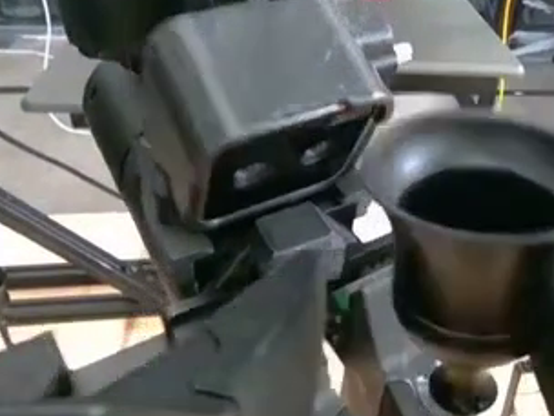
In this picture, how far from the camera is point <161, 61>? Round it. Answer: 14 centimeters
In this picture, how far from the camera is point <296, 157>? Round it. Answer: 15 centimeters
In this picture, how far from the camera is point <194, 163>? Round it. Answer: 14 centimeters
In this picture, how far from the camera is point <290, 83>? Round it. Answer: 14 centimeters
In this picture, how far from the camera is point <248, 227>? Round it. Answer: 17 centimeters
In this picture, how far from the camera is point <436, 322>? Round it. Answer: 9 centimeters
